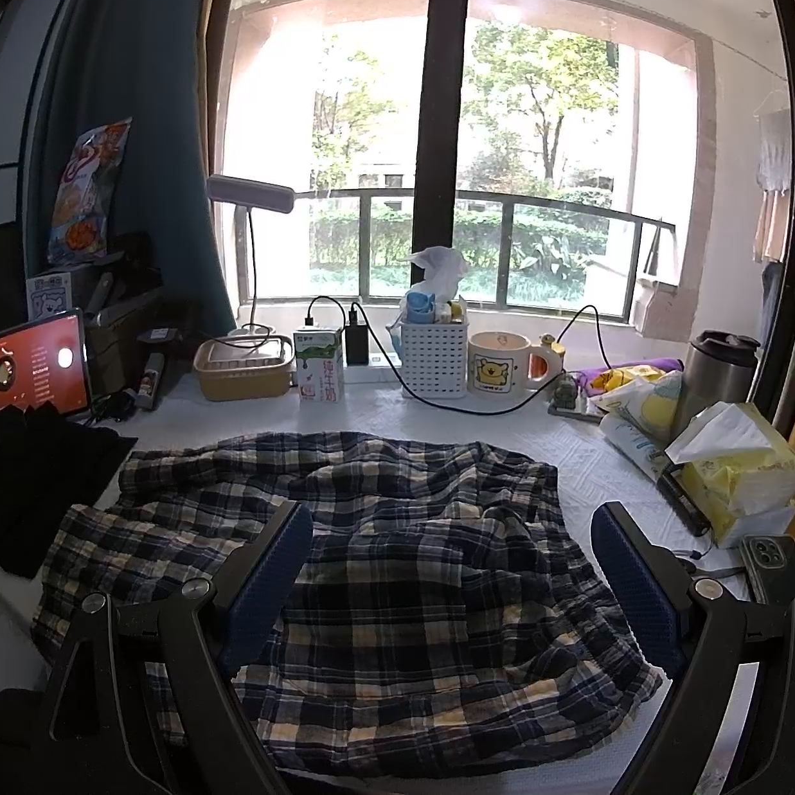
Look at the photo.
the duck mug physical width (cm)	14.5
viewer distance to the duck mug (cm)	56.1
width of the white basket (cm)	9.2
